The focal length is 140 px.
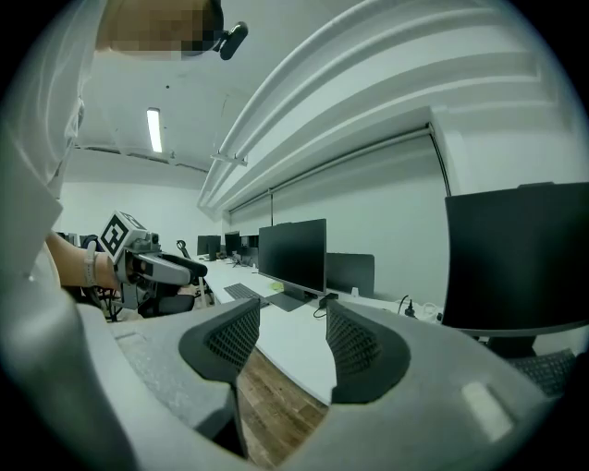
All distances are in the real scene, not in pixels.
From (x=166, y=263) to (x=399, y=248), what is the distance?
1.091 meters

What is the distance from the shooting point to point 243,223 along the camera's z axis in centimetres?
262.3

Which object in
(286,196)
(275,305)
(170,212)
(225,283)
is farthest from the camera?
(170,212)

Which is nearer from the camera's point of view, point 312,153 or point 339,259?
point 339,259

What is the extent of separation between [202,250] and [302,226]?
217.4 centimetres

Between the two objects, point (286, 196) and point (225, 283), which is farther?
point (286, 196)

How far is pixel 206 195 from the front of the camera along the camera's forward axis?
287.4 centimetres

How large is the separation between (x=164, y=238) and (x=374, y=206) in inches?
167.00

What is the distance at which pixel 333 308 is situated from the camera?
90 mm

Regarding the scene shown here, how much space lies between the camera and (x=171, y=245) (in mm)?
2837

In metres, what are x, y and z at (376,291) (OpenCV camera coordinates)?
(0.599, 0.409, 0.900)

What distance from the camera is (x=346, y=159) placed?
105.2 cm

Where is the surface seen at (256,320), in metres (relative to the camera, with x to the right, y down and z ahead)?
(-0.029, 0.065, 0.096)

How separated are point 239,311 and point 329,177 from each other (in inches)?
51.82

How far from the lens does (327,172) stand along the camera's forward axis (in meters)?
1.220

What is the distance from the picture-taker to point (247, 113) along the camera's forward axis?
816 mm

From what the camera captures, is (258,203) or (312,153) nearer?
(312,153)

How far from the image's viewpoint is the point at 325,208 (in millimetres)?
1252

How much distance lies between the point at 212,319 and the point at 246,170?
203.7 cm

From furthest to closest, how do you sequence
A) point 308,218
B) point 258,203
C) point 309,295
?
point 258,203 → point 308,218 → point 309,295

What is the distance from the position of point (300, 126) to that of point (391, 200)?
3.097 ft

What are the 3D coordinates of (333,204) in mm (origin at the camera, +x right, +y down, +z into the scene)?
(340, -271, 1186)

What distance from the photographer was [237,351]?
0.212 ft
